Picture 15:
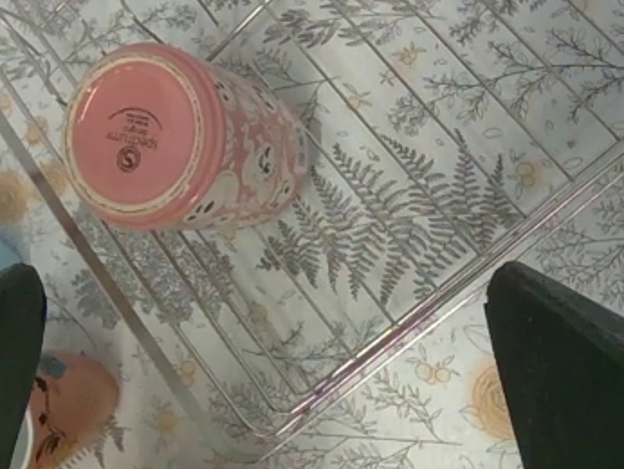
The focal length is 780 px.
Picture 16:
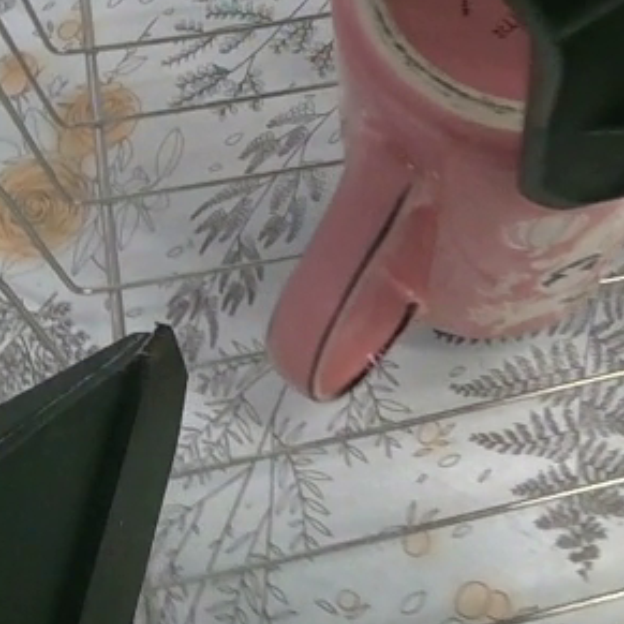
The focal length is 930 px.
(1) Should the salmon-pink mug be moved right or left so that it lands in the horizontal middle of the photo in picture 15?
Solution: right
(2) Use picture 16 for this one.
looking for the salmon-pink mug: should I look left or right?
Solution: right
